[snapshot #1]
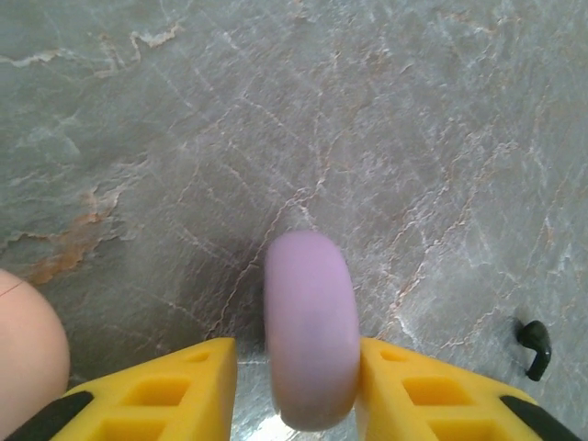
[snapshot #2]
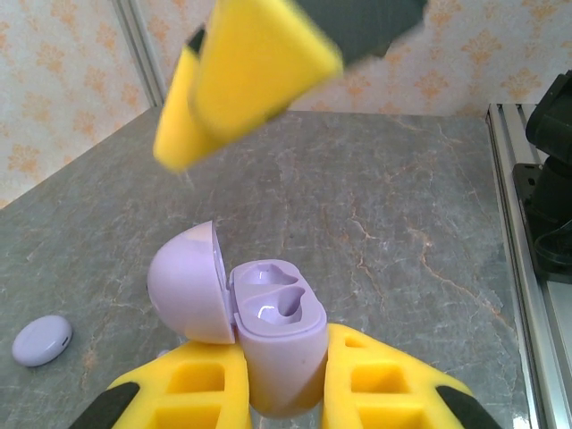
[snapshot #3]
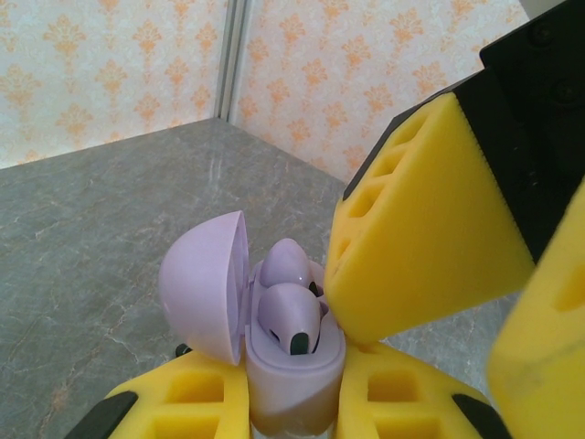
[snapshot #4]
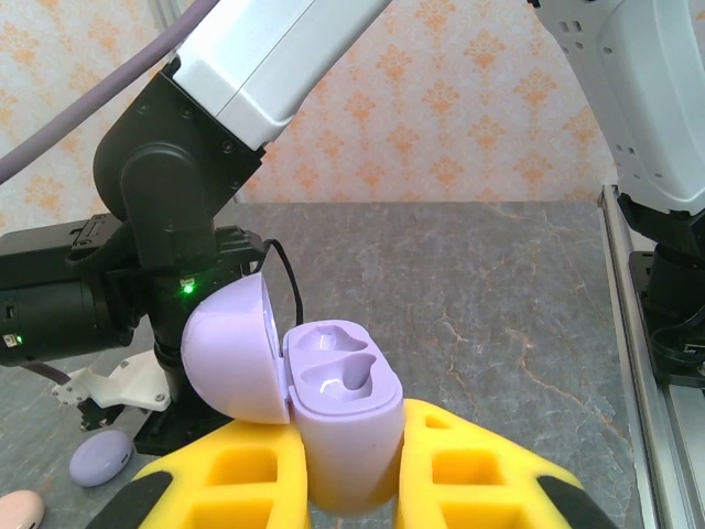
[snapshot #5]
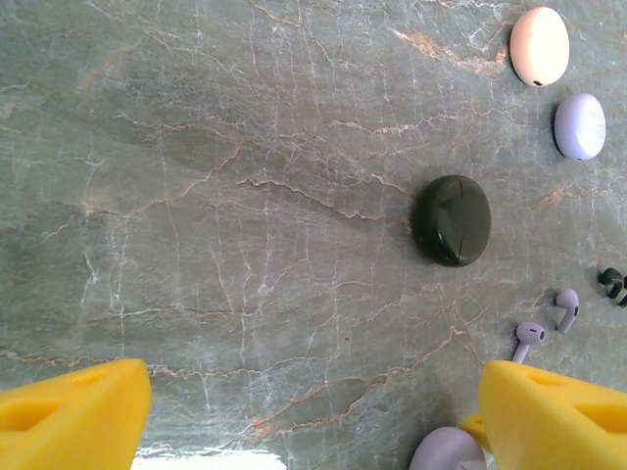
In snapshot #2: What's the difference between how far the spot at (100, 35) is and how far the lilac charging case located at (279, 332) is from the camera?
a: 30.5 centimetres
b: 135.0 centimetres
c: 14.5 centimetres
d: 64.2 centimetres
d: 64.2 centimetres
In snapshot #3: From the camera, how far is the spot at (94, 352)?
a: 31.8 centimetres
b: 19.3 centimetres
a: 31.8 centimetres
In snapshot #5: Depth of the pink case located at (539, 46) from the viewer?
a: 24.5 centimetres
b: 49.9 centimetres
a: 24.5 centimetres
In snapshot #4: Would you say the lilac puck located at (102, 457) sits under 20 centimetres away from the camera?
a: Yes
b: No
b: No
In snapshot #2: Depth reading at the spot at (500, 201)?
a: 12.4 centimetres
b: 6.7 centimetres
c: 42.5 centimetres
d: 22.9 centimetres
c: 42.5 centimetres
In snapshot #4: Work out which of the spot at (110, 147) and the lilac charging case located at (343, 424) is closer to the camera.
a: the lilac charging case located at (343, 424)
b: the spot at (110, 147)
a: the lilac charging case located at (343, 424)
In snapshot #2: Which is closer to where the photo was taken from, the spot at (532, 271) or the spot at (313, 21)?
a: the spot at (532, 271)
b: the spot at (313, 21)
b: the spot at (313, 21)
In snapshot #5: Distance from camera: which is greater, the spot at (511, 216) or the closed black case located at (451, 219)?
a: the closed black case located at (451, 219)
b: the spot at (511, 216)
b: the spot at (511, 216)
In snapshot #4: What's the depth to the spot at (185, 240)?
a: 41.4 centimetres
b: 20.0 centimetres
b: 20.0 centimetres
